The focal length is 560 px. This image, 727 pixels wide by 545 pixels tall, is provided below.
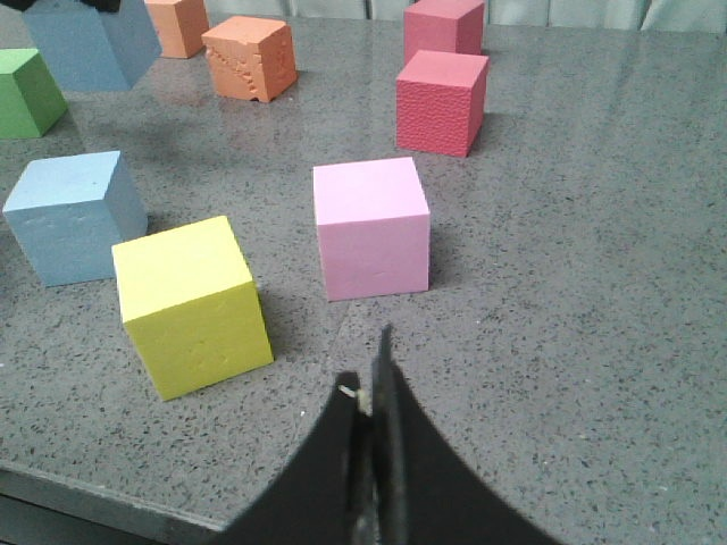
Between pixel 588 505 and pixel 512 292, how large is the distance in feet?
0.425

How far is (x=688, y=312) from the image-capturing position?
1.044 feet

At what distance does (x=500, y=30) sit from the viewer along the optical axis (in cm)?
67.0

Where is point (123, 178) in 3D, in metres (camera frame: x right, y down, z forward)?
(-0.155, -0.053, 0.368)

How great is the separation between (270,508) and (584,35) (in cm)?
69.1

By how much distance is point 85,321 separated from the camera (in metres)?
0.338

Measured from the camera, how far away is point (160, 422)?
0.923ft

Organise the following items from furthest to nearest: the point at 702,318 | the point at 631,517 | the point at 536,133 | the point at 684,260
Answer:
1. the point at 536,133
2. the point at 684,260
3. the point at 702,318
4. the point at 631,517

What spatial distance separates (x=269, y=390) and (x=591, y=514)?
0.523ft

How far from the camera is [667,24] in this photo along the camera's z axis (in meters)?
0.637

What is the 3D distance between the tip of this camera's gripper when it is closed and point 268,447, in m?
0.168

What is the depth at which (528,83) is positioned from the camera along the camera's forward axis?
0.555m

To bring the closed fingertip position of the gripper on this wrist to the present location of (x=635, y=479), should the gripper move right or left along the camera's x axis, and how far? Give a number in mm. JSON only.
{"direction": "right", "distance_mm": 117}

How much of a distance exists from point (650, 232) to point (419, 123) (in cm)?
18.8

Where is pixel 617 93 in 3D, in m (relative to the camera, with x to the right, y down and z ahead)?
(0.241, -0.155, 0.528)

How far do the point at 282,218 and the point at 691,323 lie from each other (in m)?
0.266

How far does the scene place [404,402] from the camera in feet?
0.316

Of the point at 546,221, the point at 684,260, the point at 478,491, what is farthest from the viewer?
the point at 546,221

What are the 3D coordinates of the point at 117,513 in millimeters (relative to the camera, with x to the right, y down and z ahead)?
(-112, 117, 260)

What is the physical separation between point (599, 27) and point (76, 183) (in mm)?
593

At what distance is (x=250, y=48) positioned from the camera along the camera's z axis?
0.518m

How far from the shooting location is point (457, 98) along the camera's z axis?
425 millimetres

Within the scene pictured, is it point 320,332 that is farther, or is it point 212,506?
point 320,332

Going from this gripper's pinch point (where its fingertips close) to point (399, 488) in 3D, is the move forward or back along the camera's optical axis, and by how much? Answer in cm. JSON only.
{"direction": "back", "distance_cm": 4.3}

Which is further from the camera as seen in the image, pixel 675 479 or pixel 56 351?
pixel 56 351

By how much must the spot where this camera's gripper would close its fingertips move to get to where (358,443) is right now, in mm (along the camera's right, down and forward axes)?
(-3, -4, -32)
